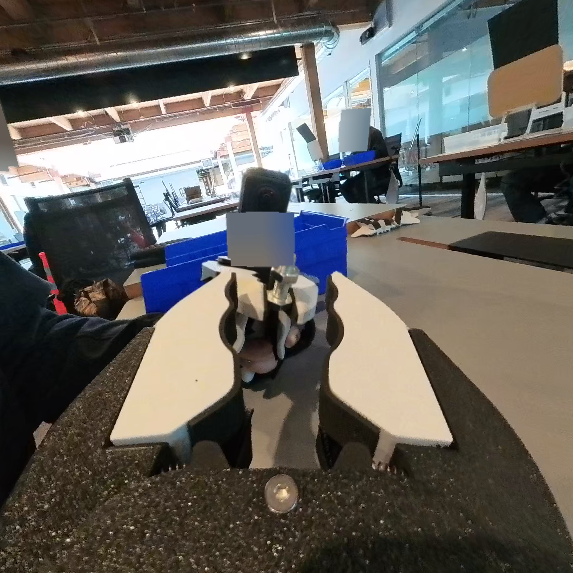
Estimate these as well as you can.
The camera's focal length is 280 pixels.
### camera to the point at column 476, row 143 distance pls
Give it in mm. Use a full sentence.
Seen from the camera, the point at column 476, row 143 lies at a depth of 1874 mm.

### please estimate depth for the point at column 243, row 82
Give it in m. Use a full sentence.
The point at column 243, row 82 has a depth from the camera of 4.754 m.

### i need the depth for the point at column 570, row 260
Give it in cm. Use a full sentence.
The point at column 570, row 260 lies at roughly 36.3 cm from the camera.

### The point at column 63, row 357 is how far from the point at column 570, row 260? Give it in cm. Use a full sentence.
The Euclidean distance from the point at column 570, row 260 to the point at column 63, row 357 measures 59.4 cm.

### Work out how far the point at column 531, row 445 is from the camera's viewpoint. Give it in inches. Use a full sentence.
Relative to the camera, the point at column 531, row 445 sits at a depth of 6.4 in.

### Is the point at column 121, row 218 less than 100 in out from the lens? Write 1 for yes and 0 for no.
1

